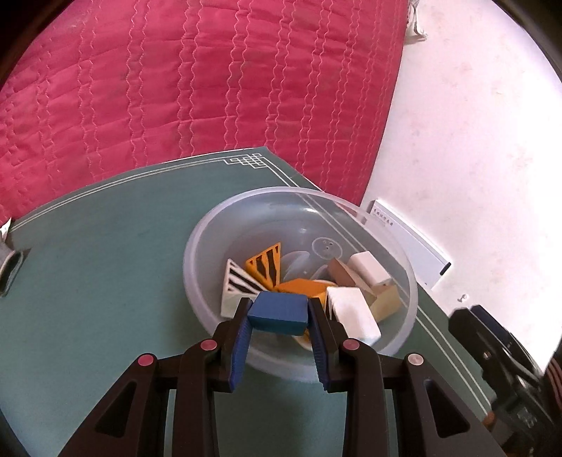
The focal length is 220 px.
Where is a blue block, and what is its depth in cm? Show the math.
Pixel: (276, 311)
Opposite edges: (249, 309), (307, 315)
Size in the image = √((307 - 249)² + (315 - 309)²) = 58 px
Real size ≈ 3.0 cm
Distance from the camera = focal length × real size / size in the image = 220 × 3.0 / 58 = 11.4 cm
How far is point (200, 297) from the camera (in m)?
0.144
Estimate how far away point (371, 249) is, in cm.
25.6
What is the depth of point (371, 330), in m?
0.119
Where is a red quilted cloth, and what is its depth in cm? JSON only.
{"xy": [274, 91], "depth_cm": 38.2}
